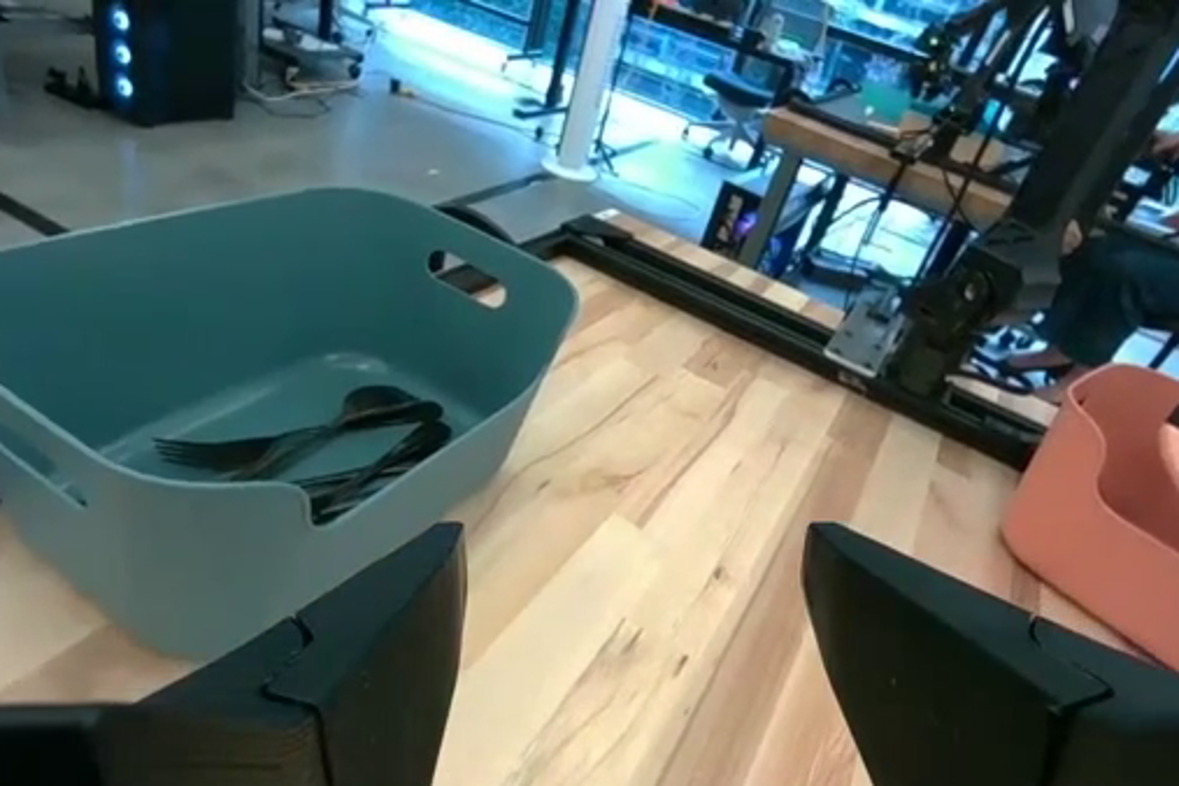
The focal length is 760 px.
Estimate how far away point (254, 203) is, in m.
0.41
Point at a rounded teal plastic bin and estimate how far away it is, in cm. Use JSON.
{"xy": [122, 398], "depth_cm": 38.3}
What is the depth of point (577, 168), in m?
3.58
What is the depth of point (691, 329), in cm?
70.5
